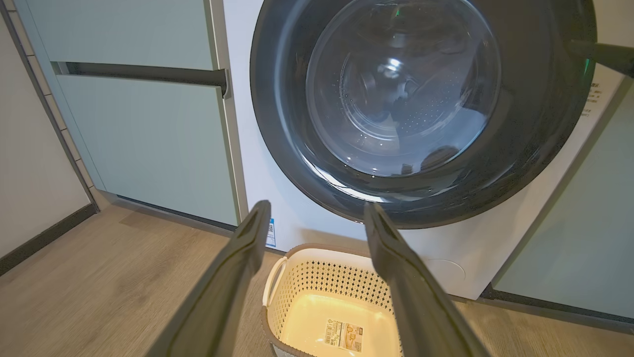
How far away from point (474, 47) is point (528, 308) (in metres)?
0.65

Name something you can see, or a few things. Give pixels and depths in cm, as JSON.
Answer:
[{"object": "basket", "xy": [321, 277], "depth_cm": 59.0}]

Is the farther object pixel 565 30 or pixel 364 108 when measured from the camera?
pixel 364 108

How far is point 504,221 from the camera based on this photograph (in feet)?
1.47

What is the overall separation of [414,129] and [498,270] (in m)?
0.38

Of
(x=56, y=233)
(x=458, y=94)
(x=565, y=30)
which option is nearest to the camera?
(x=565, y=30)

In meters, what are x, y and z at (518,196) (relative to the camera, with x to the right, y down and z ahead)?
(0.350, 0.031, 0.414)

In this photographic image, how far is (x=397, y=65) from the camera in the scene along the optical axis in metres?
0.38

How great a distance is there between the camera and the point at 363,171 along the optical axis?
18.72 inches

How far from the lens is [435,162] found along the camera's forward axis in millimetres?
417

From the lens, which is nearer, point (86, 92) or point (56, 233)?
point (86, 92)

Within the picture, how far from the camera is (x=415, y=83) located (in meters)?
0.38

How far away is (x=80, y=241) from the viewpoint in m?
0.77

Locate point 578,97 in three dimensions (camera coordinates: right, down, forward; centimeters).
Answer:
(31.9, -9.9, 27.7)

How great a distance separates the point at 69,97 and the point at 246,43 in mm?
620

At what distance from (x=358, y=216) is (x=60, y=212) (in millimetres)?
1008

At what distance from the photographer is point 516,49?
0.955 feet

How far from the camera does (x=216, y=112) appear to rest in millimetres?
506
